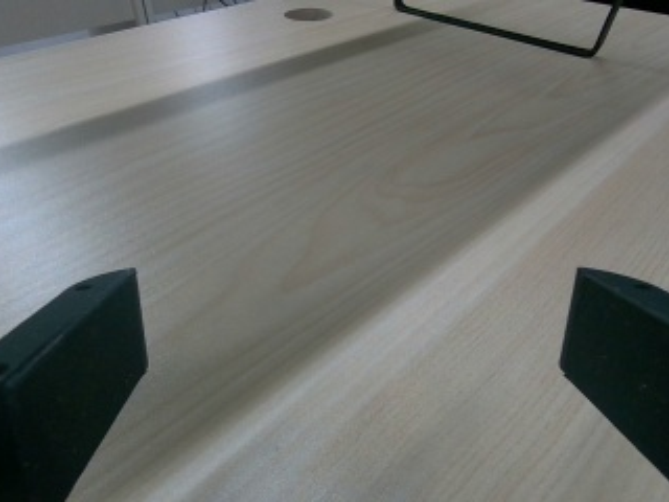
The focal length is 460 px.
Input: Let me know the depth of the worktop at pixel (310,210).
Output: approx. 23.2 centimetres
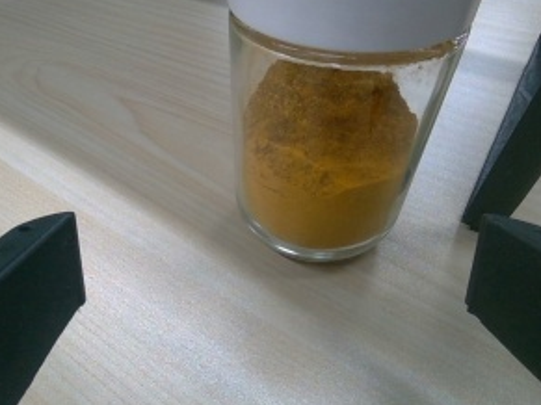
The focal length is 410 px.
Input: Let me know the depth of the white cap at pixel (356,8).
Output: approx. 10.0 centimetres
